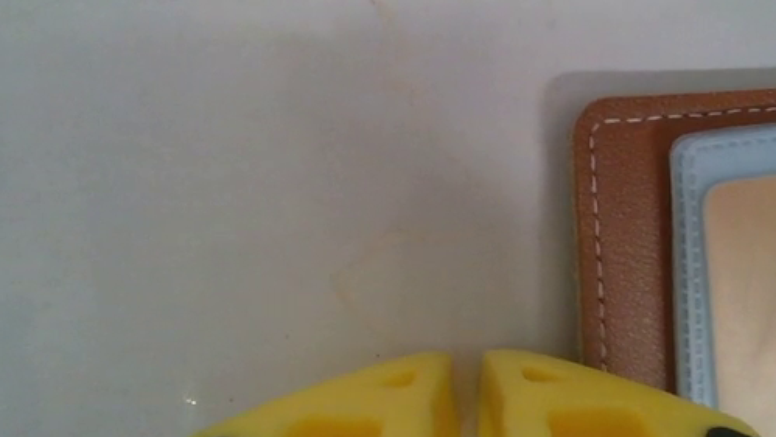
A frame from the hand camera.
> On which side, left or right, of the fingers is the brown wallet?
right
> what depth is the brown wallet at
In mm, please. Just the number.
78
